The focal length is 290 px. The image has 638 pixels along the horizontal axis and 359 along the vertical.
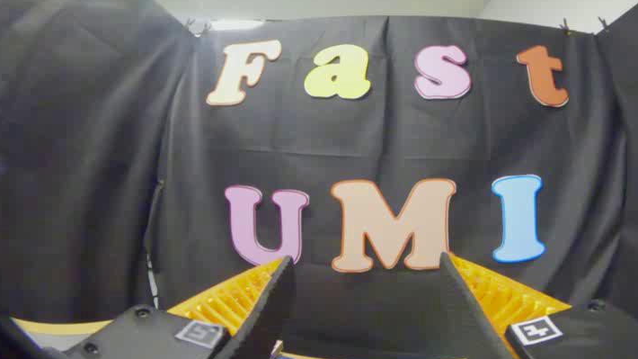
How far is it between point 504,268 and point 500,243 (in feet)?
0.32

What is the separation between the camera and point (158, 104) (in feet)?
3.43

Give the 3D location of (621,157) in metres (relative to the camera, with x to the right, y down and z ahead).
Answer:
(1.080, -0.044, 0.642)

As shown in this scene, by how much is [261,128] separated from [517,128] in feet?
2.95

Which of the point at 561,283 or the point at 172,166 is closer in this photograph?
the point at 561,283

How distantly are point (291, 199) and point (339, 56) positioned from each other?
2.080ft

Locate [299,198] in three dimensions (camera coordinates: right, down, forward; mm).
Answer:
(-62, 69, 927)

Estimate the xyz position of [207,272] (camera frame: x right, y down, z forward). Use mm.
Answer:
(-404, 378, 945)

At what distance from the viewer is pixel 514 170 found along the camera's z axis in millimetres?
805

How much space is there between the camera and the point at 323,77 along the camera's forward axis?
102.0 centimetres

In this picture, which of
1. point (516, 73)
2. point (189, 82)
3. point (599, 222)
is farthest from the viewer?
point (189, 82)

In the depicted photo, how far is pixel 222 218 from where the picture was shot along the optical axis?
975mm

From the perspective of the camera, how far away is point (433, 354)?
73.9 centimetres

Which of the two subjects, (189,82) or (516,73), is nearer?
(516,73)

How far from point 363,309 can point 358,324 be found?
0.06 meters

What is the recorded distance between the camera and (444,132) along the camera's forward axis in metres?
0.88

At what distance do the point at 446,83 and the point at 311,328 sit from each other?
42.01 inches

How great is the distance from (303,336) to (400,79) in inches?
42.31

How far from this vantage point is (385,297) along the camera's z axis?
81.2 cm

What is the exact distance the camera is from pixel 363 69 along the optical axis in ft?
3.26

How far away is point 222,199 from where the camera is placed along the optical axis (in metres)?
1.00

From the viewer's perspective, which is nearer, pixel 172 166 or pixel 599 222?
pixel 599 222

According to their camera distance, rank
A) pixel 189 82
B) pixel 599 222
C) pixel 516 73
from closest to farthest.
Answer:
pixel 599 222 → pixel 516 73 → pixel 189 82
